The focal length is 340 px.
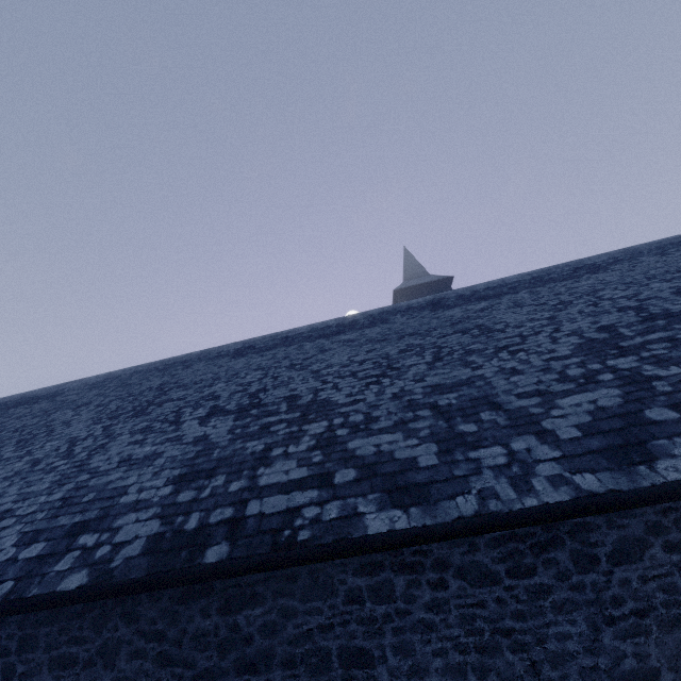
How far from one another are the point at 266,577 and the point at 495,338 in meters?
6.83

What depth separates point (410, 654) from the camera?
3.75m

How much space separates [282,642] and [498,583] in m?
2.59

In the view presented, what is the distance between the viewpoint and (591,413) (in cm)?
503

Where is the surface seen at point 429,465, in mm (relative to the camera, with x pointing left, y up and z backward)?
(-1272, -1790, -4875)

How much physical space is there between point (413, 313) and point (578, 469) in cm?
794

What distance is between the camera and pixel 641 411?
189 inches

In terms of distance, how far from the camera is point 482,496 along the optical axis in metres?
4.19

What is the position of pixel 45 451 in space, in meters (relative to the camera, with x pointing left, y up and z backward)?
(7.24, -2.72, -8.34)

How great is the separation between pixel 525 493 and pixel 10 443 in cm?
1251

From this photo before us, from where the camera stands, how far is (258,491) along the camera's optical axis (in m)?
5.27

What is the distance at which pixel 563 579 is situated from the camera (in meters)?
3.75

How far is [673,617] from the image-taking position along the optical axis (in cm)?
349

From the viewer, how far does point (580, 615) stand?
362 cm

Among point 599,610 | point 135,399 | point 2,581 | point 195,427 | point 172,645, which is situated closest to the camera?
point 599,610

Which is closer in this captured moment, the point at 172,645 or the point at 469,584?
the point at 469,584

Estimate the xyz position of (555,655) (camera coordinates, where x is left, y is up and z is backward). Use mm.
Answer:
(-2243, -3285, -3545)

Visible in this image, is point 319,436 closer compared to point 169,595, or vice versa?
point 169,595

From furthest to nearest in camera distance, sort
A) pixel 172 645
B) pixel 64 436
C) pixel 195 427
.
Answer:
pixel 64 436 → pixel 195 427 → pixel 172 645

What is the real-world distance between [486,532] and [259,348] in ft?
32.0

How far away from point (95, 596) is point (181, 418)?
13.8 feet

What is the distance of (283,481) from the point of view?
5320 mm

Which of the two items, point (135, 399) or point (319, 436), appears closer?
point (319, 436)
